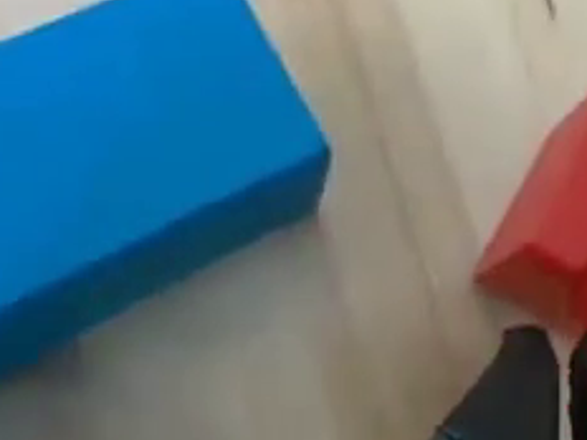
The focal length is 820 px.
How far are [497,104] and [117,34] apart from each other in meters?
0.061

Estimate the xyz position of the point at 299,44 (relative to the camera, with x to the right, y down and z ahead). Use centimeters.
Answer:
(0.2, -2.8, 13.5)

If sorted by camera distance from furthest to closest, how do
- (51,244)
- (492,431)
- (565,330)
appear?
(565,330), (51,244), (492,431)

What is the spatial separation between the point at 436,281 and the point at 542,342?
3.3 cm

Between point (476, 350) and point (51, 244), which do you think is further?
point (476, 350)

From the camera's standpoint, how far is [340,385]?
0.124 meters

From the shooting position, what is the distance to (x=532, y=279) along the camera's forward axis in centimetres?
11.4

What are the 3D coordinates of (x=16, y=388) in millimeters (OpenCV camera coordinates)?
(-37, 23, 124)

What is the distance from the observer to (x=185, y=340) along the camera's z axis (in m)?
0.125

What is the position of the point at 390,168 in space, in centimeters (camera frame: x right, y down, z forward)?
(1.6, -0.8, 13.1)

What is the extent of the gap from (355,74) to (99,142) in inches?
1.87

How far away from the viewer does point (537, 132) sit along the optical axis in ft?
0.437

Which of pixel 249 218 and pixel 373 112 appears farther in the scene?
pixel 373 112

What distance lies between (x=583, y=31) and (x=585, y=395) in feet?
0.253

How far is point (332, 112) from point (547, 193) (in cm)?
3.8

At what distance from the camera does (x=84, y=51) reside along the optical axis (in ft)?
0.344

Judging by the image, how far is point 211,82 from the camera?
0.340ft

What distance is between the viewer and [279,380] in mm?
124

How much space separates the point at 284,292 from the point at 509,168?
0.041 m

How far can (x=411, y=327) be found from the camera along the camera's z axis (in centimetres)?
12.6

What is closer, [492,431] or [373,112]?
[492,431]

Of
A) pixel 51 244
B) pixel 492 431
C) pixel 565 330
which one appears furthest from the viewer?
pixel 565 330

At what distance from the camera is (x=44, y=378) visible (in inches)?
4.88
